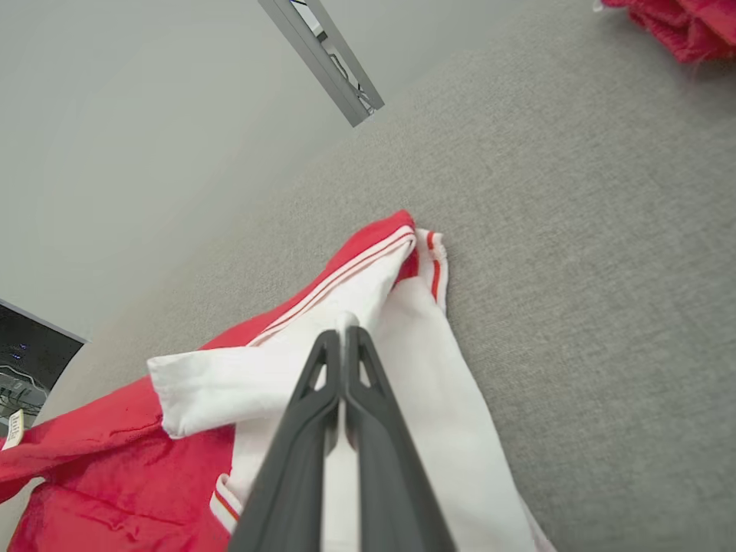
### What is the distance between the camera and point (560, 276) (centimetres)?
Roughly 15.8 centimetres from the viewpoint.

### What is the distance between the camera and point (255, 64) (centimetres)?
Roughly 61.4 centimetres from the viewpoint.

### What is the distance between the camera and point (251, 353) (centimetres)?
Roughly 17.0 centimetres from the viewpoint.

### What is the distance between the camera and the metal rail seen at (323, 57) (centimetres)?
Roughly 62.1 centimetres from the viewpoint.

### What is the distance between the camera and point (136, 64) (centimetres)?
Roughly 59.5 centimetres from the viewpoint.

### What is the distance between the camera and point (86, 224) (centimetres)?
Roughly 77.1 centimetres from the viewpoint.

